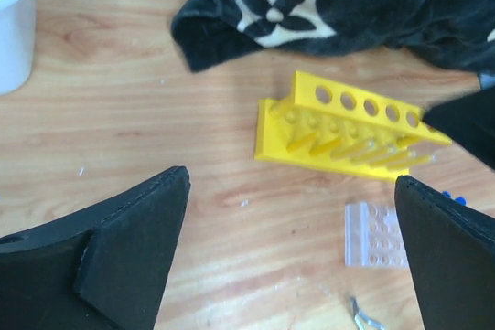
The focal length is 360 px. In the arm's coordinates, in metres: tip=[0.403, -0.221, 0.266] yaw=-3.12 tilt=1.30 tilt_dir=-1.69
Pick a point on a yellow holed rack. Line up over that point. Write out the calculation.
Yellow holed rack: pixel (332, 127)
Spot straight below the gripper: (177, 236)
Offset right in the image ≈ 0.146 m
Offset up in the image ≈ 0.127 m
Image right, in the arm's axes = (cos(yaw), sin(yaw)) = (cos(-3.12), sin(-3.12)) = (-1.000, -0.022)
Image up, in the arm's axes = (-sin(yaw), cos(yaw)) = (0.022, -1.000)
Move = offset right · image right + offset up · image up = 0.146 · (-1.000, -0.022) + 0.127 · (0.022, -1.000) = (-0.143, -0.130) m
Goal = tip + move = (0.403, -0.221) + (-0.143, -0.130) = (0.260, -0.351) m
Length of the move = √((-0.143)² + (-0.130)²) = 0.193 m
Lined up before moving (within 0.02 m)? 0.193 ≥ 0.02, so no
